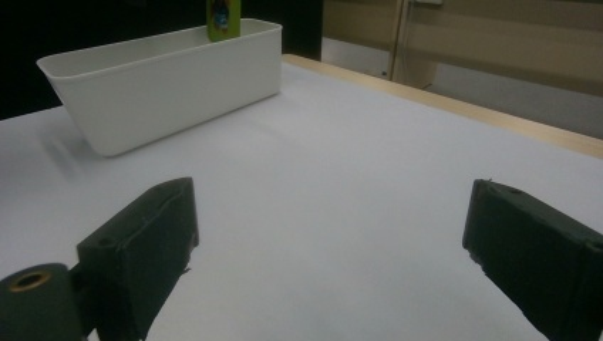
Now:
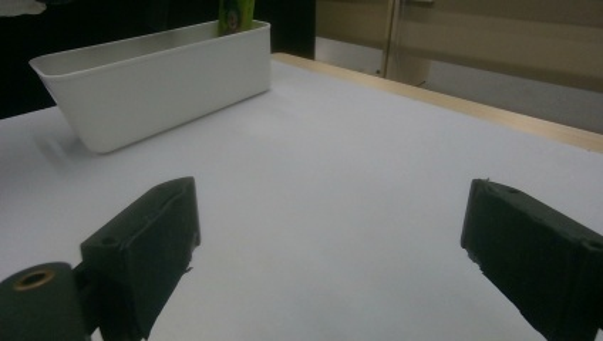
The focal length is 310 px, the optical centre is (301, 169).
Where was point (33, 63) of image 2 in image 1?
[40, 63]
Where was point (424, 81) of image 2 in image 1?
[430, 84]
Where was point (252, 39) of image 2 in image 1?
[264, 41]
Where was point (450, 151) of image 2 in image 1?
[467, 161]
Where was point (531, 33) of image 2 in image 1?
[541, 37]
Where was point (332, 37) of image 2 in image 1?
[339, 38]
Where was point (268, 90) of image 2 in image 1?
[277, 93]
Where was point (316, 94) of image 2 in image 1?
[327, 98]
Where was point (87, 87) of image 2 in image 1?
[95, 89]
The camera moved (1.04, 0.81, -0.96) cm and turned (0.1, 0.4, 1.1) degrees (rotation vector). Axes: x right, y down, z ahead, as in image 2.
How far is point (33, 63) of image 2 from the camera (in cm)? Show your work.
Match in image 1: (40, 63)
Lens distortion: small
Corrected for the turn = (40, 63) rotated by (-0.1, -0.4, -1.1) degrees = (34, 68)
Parallax in y = 68 − 63 = 5 px, too small to triangulate
Estimated depth ≈ 32.6 cm
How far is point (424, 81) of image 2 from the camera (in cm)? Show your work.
Match in image 1: (430, 84)
Lens distortion: small
Corrected for the turn = (430, 84) rotated by (-0.1, -0.4, -1.1) degrees = (426, 82)
Parallax in x = 426 − 424 = 2 px, too small to triangulate
Estimated depth ≈ 233.8 cm
